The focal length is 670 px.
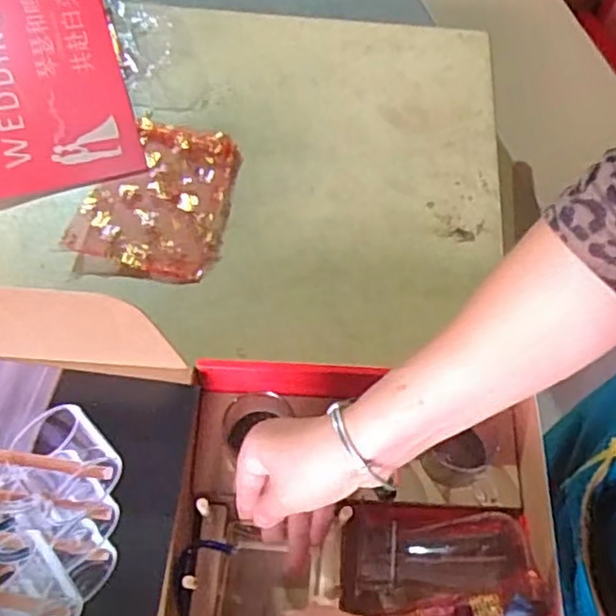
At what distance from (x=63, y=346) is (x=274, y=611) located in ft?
0.92

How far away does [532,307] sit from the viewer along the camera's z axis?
0.38m

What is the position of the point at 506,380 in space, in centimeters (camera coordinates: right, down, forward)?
(12.0, 4.4, 40.6)

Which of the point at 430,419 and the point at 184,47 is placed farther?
the point at 184,47

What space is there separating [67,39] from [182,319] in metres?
0.41

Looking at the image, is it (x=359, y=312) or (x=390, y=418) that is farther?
(x=359, y=312)

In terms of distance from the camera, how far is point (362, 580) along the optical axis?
508 millimetres

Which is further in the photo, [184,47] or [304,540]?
[184,47]

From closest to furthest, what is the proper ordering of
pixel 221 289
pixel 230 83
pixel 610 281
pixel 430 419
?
pixel 610 281, pixel 430 419, pixel 221 289, pixel 230 83

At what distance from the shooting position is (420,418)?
41.1cm

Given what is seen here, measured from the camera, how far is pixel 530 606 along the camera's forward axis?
0.47 m

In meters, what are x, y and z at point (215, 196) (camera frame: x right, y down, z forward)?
(-0.102, -0.123, 0.749)

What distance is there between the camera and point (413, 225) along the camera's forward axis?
0.76 meters

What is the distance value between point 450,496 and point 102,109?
1.903 feet

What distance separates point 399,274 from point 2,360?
1.323ft

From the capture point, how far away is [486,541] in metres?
0.53

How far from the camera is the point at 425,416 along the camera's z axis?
1.347ft

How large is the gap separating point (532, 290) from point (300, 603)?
0.34 m

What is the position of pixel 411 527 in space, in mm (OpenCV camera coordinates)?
(84, 177, 539)

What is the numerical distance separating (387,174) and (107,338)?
0.42 meters

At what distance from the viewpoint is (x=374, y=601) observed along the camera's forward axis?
0.49 metres

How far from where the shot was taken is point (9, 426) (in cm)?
50.7

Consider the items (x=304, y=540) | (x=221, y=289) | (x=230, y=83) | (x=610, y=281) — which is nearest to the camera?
(x=610, y=281)
